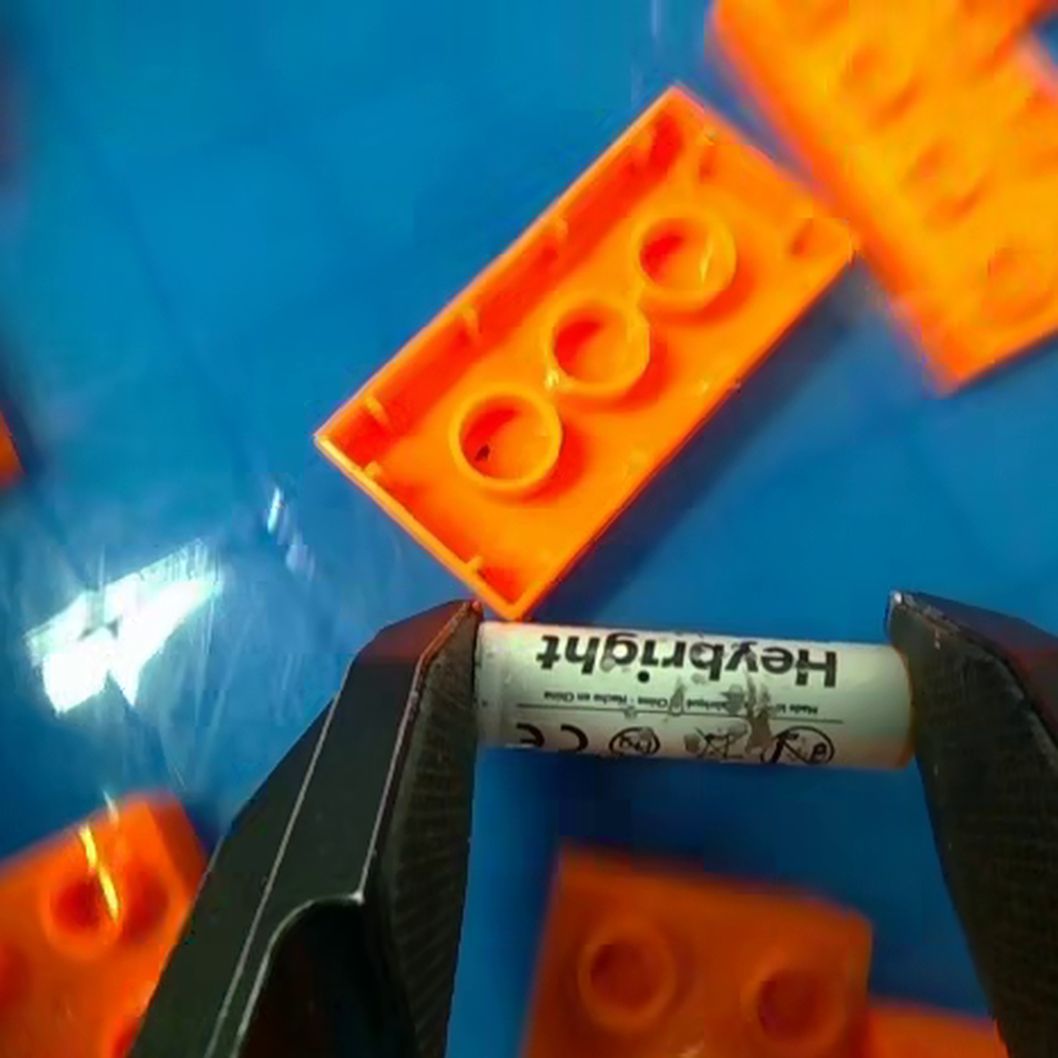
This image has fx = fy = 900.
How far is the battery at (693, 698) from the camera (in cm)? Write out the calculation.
Real span ≈ 1.3 cm
Endpoints: (690, 759), (697, 635)
Apparent span = √((697 - 690)² + (759 - 635)²) = 124 px
Depth = focal length × real span / apparent span = 900 × 1.3 / 124 = 9.4 cm
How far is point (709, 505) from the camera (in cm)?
11.6
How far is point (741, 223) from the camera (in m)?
0.122
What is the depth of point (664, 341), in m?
0.116
